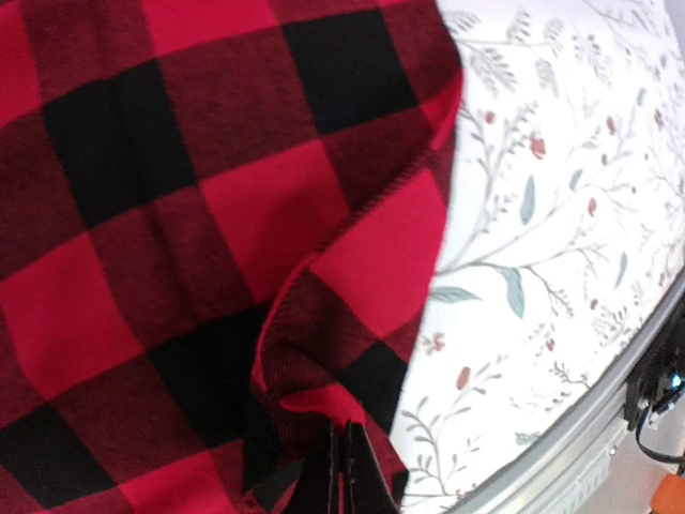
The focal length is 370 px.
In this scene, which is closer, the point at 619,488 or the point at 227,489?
the point at 227,489

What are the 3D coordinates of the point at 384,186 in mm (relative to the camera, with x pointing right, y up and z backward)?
(15, 21, -116)

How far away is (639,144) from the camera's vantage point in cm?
18.5

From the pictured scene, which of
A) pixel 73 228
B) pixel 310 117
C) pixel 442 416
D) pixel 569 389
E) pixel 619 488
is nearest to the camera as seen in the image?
pixel 73 228

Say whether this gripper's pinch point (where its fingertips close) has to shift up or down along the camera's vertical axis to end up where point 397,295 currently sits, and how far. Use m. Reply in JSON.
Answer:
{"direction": "up", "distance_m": 0.039}

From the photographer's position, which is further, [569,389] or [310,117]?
[569,389]

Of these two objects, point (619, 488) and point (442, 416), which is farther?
point (619, 488)

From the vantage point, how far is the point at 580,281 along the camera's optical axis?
0.551 feet

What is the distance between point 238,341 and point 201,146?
0.192ft

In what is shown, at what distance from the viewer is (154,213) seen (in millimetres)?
93

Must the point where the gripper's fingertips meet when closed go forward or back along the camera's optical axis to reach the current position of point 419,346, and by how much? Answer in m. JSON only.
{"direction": "forward", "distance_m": 0.039}

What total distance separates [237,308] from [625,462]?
1.310 ft

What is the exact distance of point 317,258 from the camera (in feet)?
0.325

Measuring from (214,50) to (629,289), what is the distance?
27.0 centimetres

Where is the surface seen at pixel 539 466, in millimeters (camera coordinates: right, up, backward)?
(127, -136, -180)

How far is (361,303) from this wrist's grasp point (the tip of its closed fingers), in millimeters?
39

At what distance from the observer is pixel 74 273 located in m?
0.086

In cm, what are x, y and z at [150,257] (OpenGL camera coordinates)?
(-5.3, -0.2, -9.4)

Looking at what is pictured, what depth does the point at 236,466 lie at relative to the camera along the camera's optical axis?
0.109 m

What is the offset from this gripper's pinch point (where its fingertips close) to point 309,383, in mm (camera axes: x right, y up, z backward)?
(-9, 15, -5)

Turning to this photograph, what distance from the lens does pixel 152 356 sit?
96mm

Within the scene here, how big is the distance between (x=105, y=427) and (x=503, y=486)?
20.5cm

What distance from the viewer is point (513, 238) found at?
0.145m

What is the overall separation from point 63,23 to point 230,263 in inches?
3.72

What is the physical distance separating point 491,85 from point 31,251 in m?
0.176

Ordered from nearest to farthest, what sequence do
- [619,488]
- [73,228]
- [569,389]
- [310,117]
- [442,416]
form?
[73,228]
[310,117]
[442,416]
[569,389]
[619,488]

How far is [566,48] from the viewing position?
0.150m
